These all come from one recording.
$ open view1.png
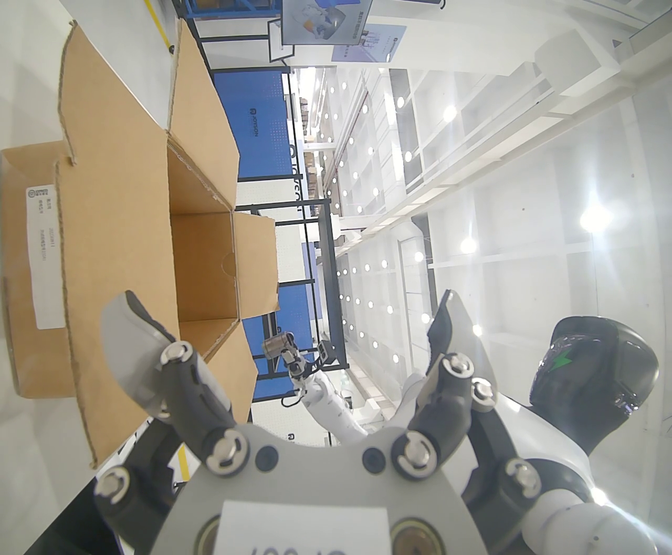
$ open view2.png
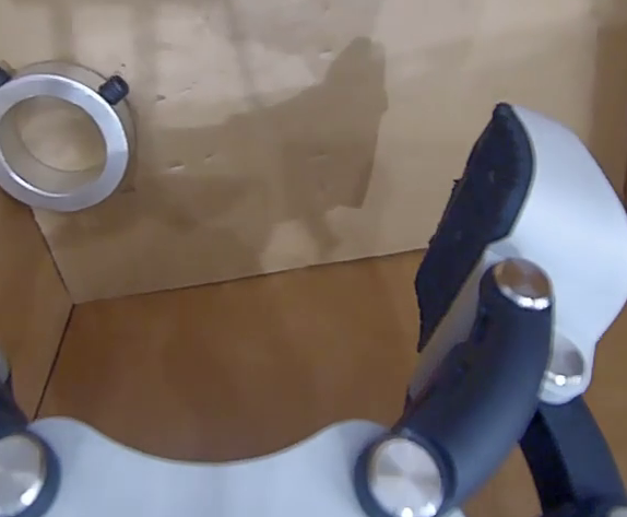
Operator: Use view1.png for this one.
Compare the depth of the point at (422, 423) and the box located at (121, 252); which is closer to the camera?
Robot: Pretty sure it's the point at (422, 423).
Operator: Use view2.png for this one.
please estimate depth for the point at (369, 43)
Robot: It's roughly 6.2 in from the lens.
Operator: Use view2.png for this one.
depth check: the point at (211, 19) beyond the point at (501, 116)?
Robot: yes
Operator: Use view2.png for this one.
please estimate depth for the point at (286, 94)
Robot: The point at (286, 94) sits about 6.4 in away.
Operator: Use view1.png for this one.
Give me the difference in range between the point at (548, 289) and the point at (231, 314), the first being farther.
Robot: It's 112.7 in farther away.
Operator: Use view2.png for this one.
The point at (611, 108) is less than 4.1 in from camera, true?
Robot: no
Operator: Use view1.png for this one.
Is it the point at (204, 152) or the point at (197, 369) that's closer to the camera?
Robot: It's the point at (197, 369).
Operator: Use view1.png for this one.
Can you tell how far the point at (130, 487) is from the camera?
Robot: Approximately 2.4 in.
